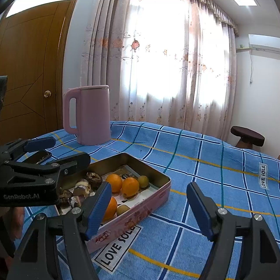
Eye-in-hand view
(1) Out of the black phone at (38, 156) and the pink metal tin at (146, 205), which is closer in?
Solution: the pink metal tin
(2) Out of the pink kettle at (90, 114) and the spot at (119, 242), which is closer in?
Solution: the spot at (119, 242)
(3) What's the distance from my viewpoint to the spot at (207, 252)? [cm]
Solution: 12.5 cm
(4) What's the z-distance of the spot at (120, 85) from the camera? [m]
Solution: 1.056 m
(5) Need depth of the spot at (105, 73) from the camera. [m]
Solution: 0.957 m
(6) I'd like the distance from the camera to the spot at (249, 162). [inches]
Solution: 12.0 in
